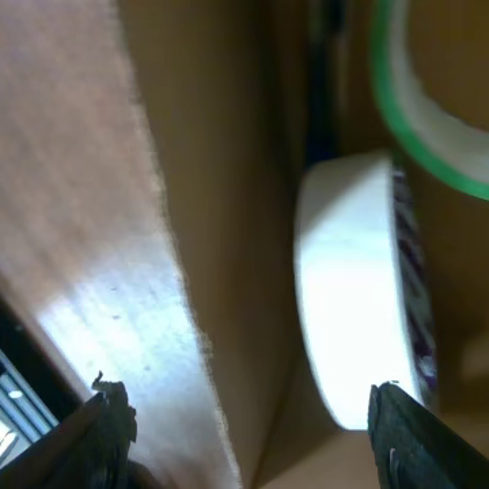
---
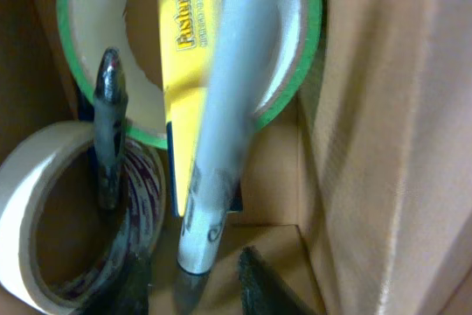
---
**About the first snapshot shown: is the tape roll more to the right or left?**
Right.

